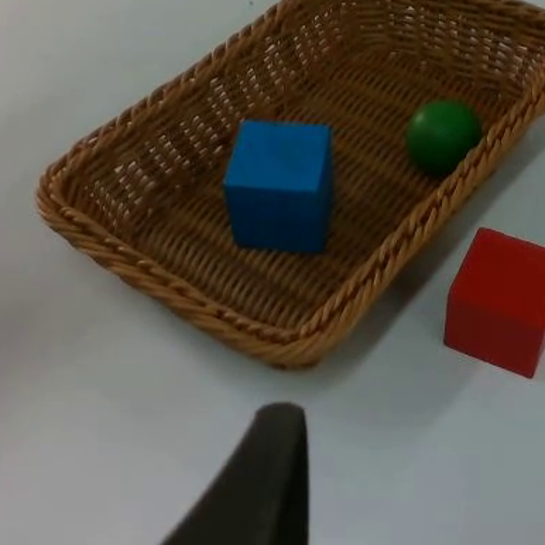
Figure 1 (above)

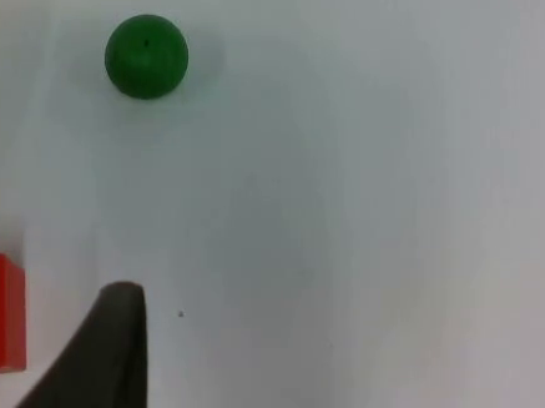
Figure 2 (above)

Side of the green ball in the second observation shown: left.
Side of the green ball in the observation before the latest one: right.
